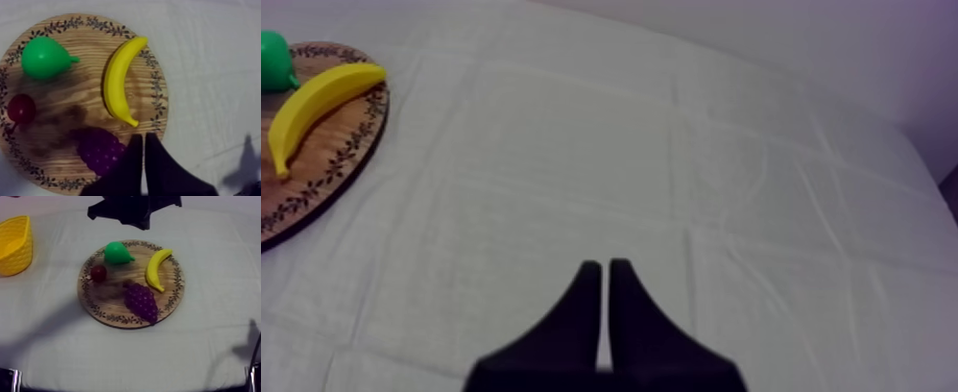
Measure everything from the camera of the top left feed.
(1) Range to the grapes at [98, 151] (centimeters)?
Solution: 32.8 centimeters
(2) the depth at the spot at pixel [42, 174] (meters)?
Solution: 0.340 meters
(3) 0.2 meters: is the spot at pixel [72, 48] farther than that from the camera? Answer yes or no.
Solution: yes
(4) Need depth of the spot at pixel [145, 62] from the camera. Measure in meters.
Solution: 0.409 meters
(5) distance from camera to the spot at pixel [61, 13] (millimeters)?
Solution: 376 millimeters
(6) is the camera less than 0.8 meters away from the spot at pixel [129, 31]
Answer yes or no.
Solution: yes
